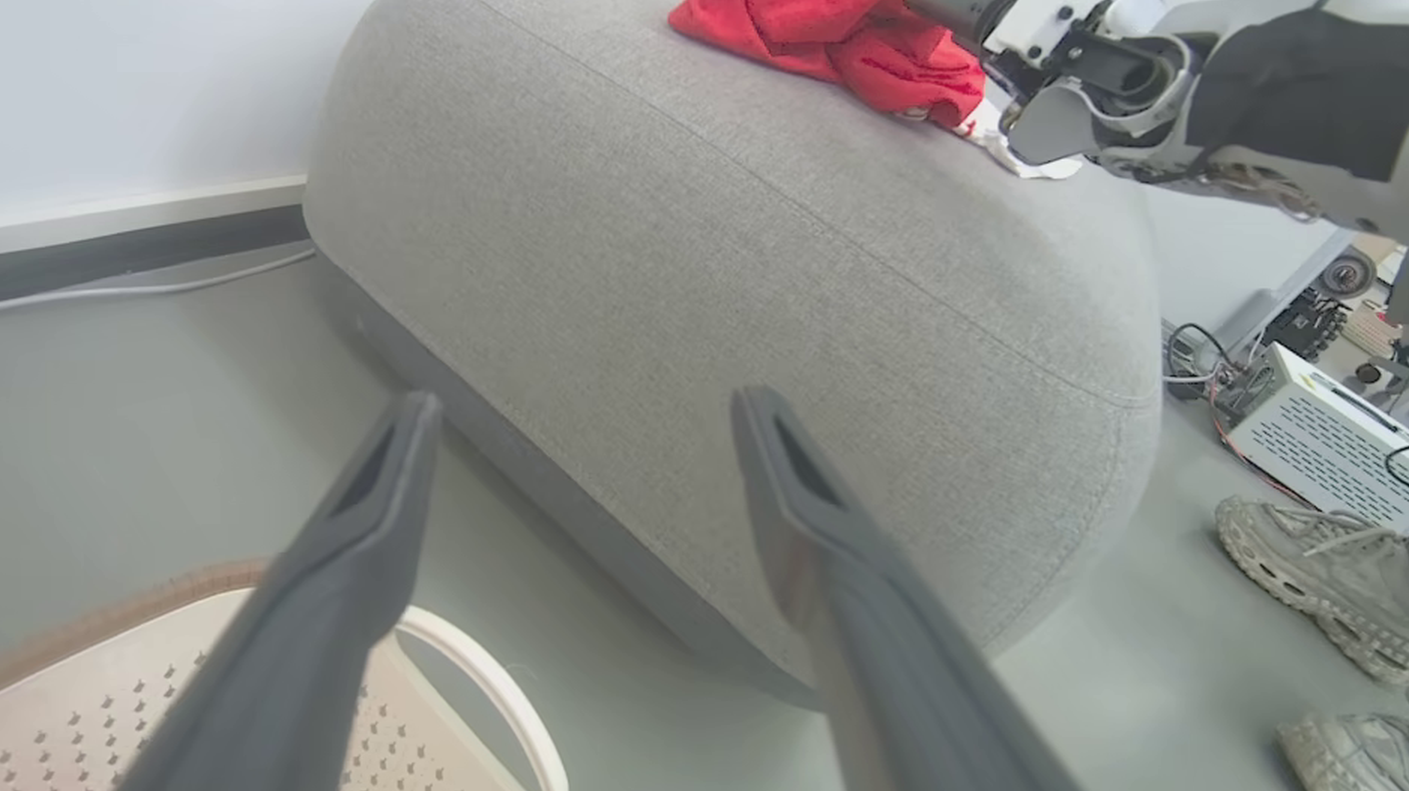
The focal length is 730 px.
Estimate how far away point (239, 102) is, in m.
0.610
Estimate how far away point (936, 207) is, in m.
0.356
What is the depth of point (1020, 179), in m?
0.409
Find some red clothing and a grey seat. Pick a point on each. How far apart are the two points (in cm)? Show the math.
Red clothing: pixel (795, 3), depth ~ 40.2 cm
Grey seat: pixel (628, 221), depth ~ 39.5 cm
Gap in the image plane ~ 15.4 cm
Depth gap = 40.2 - 39.5 = 0.7 cm
Distance = sqrt(gap in the image plane**2 + depth gap**2) = sqrt(15.4**2 + 0.7**2) = 15.4 cm
